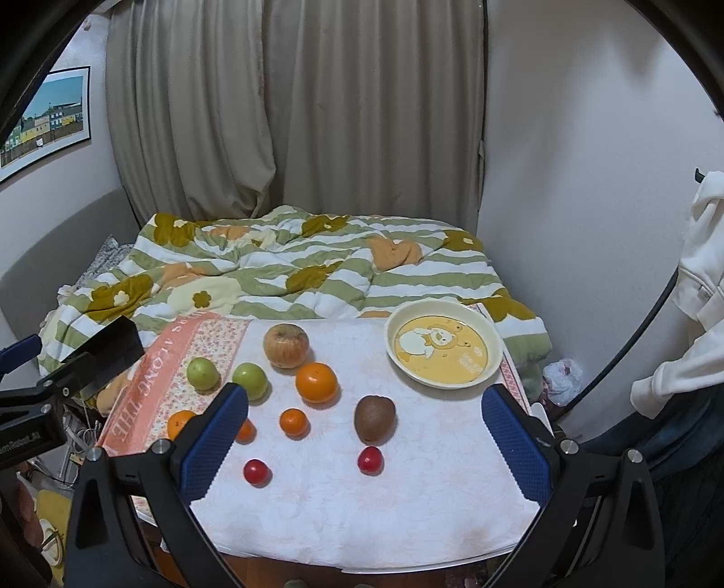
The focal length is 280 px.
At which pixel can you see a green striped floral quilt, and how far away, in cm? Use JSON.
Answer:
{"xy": [294, 272], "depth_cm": 96.4}

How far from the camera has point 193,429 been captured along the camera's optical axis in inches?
2.84

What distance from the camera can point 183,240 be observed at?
100.6 cm

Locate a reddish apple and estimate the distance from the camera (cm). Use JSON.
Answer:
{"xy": [286, 346], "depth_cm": 39.3}

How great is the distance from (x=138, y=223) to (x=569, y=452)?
2.058 metres

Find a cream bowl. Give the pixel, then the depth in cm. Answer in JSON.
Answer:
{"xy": [444, 358], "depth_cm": 44.0}

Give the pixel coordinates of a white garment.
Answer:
(697, 294)

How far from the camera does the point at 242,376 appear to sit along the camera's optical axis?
35.8 cm

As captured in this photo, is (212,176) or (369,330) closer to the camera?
(369,330)

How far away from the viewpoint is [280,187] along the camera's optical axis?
139.4cm

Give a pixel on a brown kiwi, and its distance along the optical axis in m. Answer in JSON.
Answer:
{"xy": [374, 419], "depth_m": 0.325}

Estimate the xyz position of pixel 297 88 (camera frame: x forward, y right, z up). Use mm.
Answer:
(1007, -317, 1072)

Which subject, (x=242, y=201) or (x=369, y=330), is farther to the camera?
(x=242, y=201)

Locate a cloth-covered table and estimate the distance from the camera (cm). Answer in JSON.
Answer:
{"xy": [407, 520], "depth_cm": 24.9}

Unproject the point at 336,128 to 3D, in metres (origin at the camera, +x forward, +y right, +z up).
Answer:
(1.220, -0.136, 0.936)

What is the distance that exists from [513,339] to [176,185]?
177.1 centimetres

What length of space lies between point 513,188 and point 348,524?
1281 millimetres

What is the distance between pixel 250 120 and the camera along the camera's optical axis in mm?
1054

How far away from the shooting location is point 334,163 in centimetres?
135.0

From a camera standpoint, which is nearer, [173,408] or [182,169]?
[173,408]

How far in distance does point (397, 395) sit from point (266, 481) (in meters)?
0.221

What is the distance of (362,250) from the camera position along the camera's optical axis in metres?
1.006

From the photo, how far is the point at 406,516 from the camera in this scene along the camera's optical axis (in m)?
0.253
